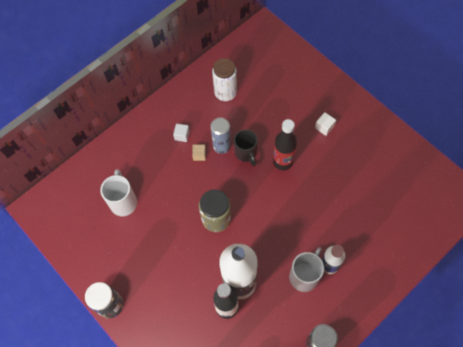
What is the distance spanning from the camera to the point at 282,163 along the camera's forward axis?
161.6 centimetres

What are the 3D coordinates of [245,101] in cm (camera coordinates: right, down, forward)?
(4.4, -22.5, 176.1)

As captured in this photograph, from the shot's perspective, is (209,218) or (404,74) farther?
(404,74)

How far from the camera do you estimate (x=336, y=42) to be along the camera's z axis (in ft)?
9.112

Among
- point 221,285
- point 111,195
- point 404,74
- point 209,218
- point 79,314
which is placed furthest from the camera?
point 404,74

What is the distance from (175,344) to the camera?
4.851 feet

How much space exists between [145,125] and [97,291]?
0.561m

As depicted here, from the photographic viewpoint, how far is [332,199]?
1626 millimetres

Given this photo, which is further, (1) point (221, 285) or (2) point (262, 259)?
(2) point (262, 259)

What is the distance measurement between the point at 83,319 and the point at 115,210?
2.916 ft

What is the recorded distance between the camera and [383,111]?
1.735m

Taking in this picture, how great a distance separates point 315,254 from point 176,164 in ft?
1.643

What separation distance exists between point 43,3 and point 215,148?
68.93 inches

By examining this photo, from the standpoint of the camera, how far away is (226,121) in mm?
1583

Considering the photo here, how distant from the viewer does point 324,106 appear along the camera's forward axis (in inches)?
68.78

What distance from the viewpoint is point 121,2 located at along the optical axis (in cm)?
290.9

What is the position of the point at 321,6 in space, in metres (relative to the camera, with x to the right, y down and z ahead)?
(0.457, -0.847, 2.865)

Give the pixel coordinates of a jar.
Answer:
(224, 79)
